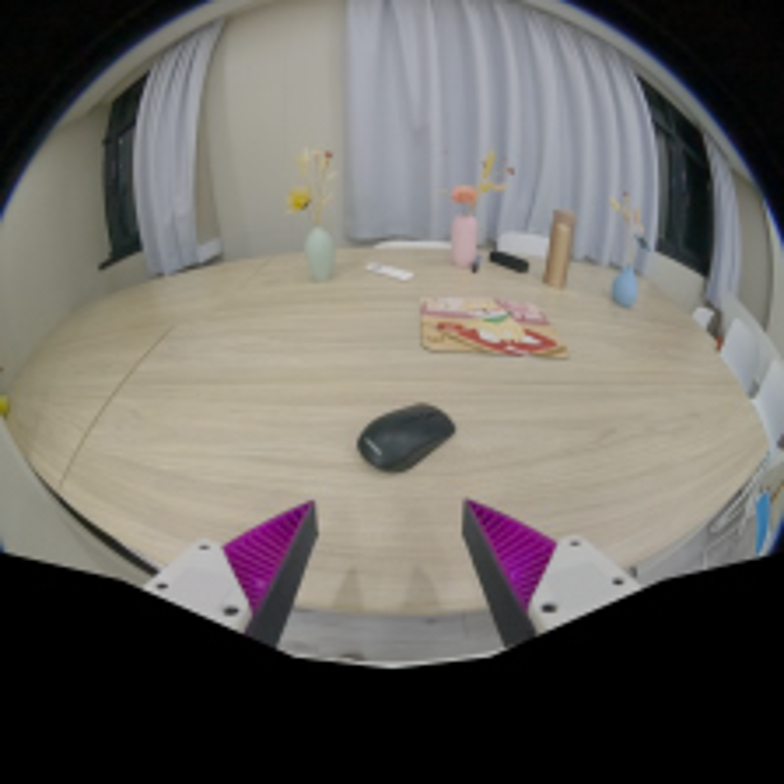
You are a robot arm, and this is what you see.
the black mouse @ [400, 439] how wide
Give it in mm. Digits only.
Answer:
54
Which lies at a shorter distance from the camera: the tan bottle @ [558, 253] or the black mouse @ [400, 439]?
Answer:
black mouse
the depth at the pink vase @ [463, 225] (mm)? Digits only.
Answer:
693
